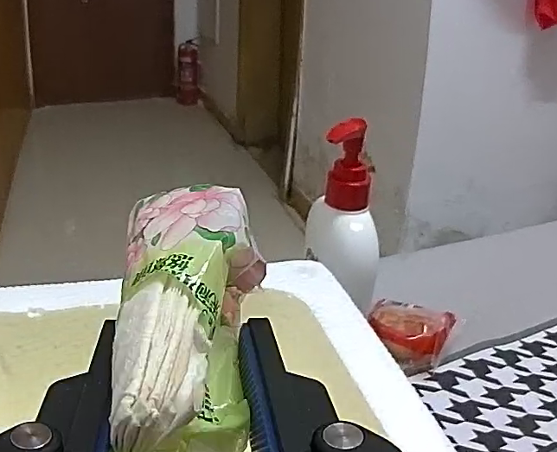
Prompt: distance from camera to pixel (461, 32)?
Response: 1324 mm.

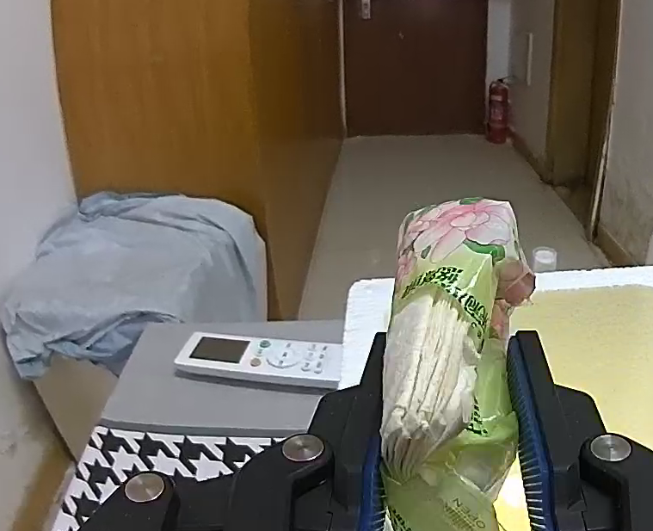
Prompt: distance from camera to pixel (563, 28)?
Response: 2329 mm.

